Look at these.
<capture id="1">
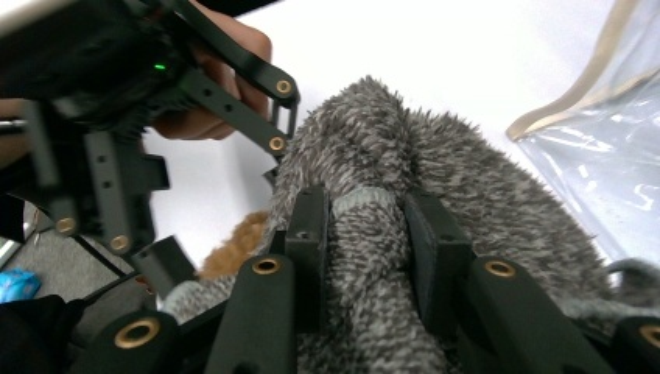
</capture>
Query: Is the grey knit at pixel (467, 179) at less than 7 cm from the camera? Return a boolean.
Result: False
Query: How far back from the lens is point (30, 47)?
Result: 10.1 cm
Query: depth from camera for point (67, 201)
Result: 13.1 cm
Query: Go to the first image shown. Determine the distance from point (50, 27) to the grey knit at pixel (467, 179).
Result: 13.7 cm
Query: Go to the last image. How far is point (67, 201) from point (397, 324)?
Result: 13.3 cm
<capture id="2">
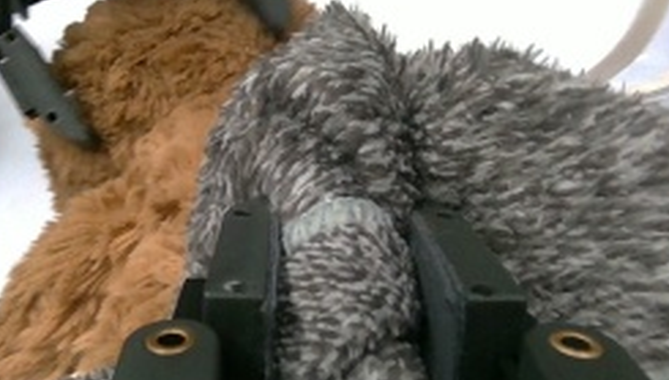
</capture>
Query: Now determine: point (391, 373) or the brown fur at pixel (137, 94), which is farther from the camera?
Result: The brown fur at pixel (137, 94)
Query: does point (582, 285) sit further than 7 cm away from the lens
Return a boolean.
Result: True
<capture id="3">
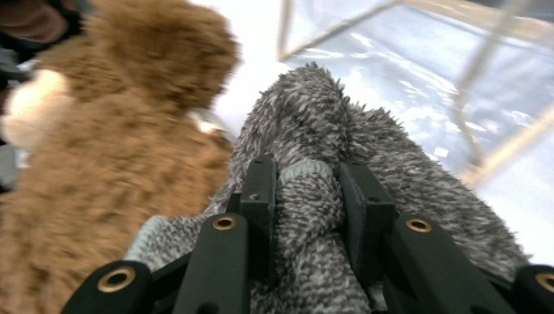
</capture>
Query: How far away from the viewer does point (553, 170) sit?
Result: 19.9 cm
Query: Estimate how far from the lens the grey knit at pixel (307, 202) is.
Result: 8.1 cm
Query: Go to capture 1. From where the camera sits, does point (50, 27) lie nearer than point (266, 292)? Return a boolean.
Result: False
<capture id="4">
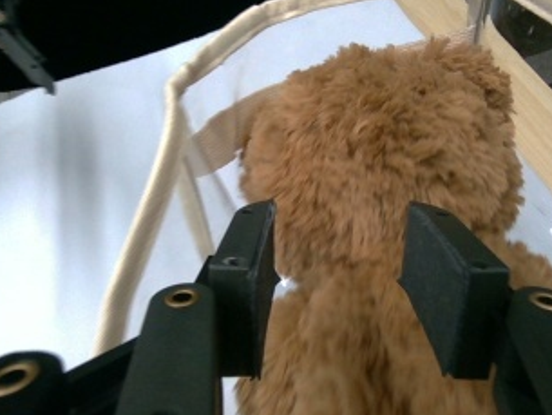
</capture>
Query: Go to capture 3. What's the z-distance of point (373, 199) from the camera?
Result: 7.2 cm
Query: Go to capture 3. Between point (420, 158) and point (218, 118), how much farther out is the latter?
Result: 18.9 cm
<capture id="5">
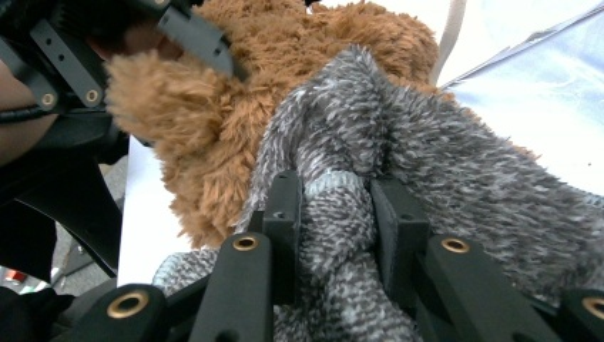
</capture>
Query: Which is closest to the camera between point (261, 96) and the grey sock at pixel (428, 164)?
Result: The grey sock at pixel (428, 164)
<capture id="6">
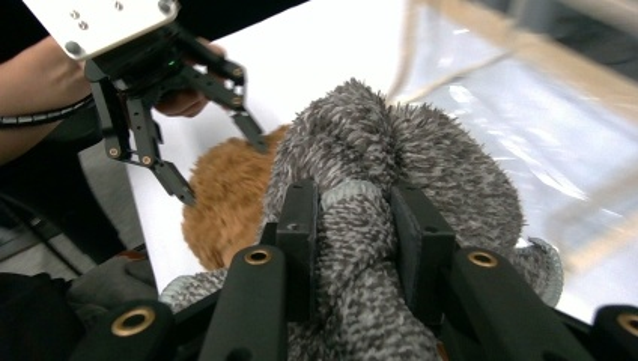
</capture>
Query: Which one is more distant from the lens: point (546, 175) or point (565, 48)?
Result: Point (565, 48)
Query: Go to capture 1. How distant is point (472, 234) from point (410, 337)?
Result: 4.4 cm
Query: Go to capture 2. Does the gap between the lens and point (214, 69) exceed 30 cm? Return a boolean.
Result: False
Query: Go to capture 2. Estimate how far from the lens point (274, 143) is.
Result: 11.1 cm
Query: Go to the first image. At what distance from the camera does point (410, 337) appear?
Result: 7.0 cm
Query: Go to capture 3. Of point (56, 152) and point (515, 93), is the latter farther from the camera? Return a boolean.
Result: True
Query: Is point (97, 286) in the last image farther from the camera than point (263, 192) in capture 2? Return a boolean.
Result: True
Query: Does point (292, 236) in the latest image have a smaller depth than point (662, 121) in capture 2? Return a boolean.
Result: True
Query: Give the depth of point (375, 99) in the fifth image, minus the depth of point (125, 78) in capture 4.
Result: -37.3 cm
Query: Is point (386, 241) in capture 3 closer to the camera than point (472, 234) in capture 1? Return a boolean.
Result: True
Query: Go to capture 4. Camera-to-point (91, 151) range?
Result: 42.4 cm
